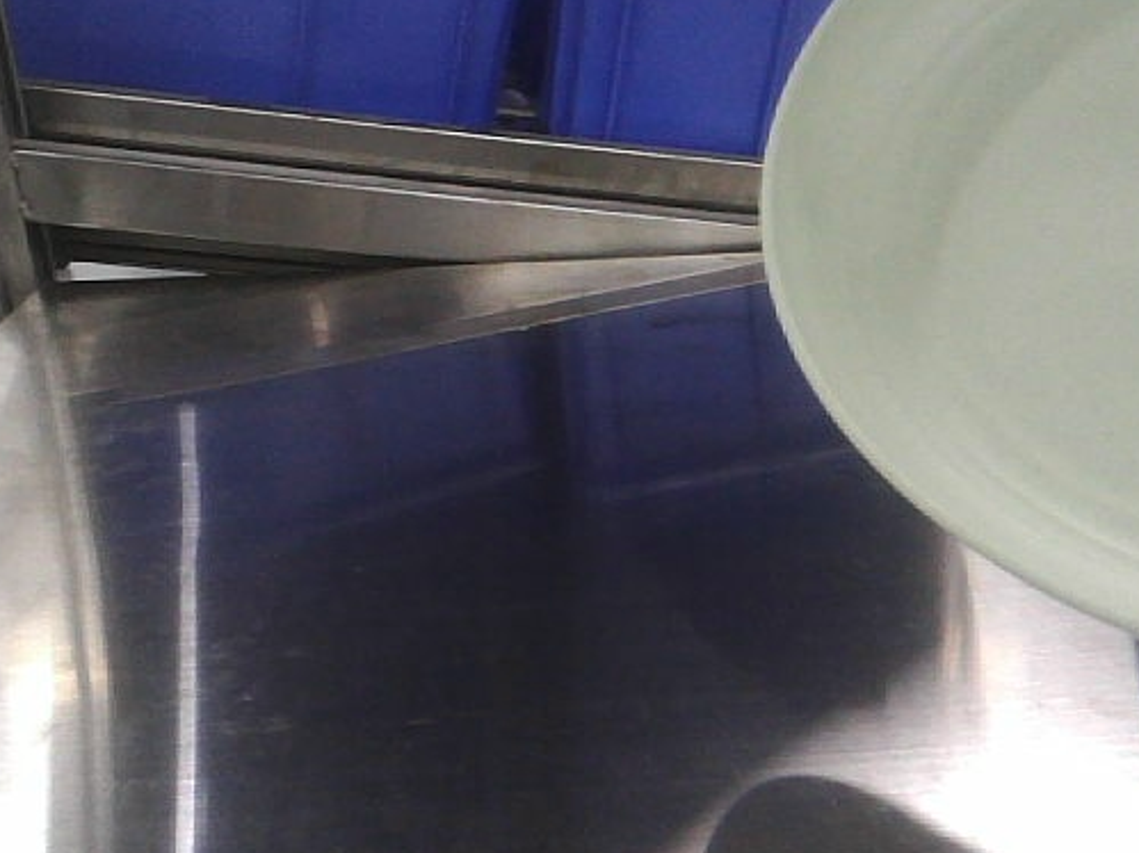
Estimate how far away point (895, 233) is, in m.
0.274
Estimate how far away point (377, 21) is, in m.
0.728
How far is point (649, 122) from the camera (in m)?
0.712
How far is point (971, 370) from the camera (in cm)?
25.1
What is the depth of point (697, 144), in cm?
72.0
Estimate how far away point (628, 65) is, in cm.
69.4
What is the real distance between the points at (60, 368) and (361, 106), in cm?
25.8
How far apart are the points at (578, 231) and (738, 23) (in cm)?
17.1
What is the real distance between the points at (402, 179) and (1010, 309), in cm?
47.7
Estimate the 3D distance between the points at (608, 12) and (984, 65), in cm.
43.4
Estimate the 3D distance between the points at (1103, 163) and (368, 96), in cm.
56.7
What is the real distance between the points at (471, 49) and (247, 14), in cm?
14.3
